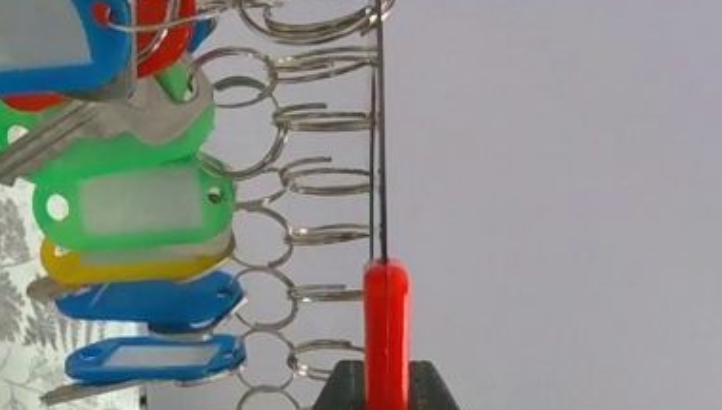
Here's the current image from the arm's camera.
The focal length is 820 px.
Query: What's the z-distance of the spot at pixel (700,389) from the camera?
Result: 696 millimetres
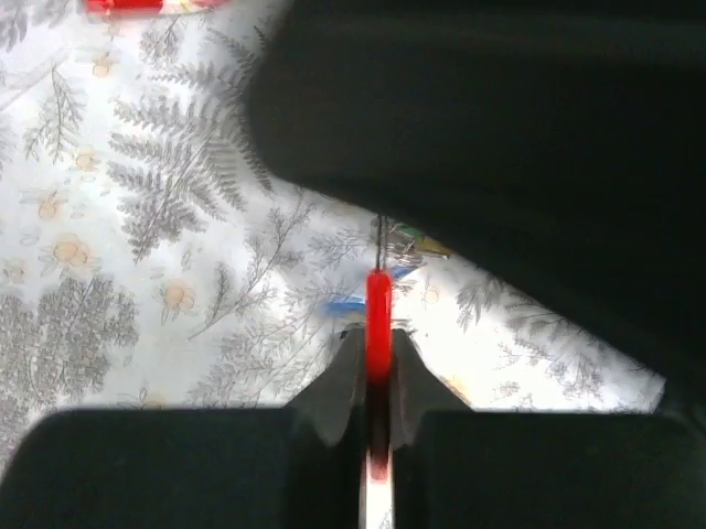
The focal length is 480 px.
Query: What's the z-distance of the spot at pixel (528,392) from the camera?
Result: 300 millimetres
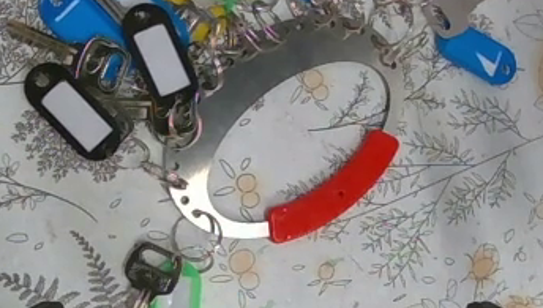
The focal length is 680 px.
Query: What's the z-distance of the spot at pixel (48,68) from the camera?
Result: 295 millimetres
